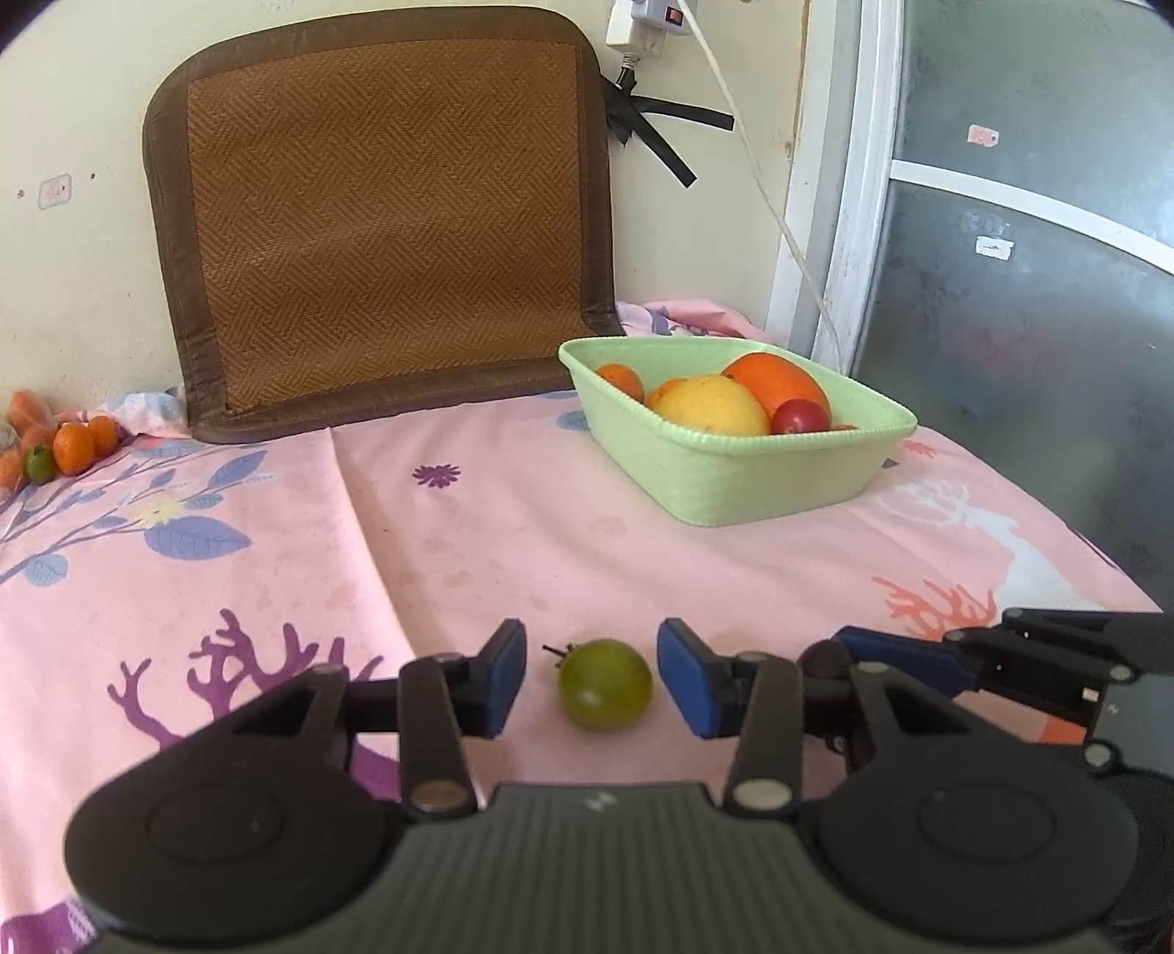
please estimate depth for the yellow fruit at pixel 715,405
Roughly 23.3 centimeters.
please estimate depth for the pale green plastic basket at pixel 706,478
Roughly 22.7 centimeters.
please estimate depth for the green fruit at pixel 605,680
Roughly 14.4 centimeters.
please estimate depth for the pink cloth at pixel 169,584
Roughly 17.6 centimeters.
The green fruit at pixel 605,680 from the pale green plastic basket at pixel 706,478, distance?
approx 11.0 centimeters
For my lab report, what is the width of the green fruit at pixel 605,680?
It's about 2.7 centimeters across.
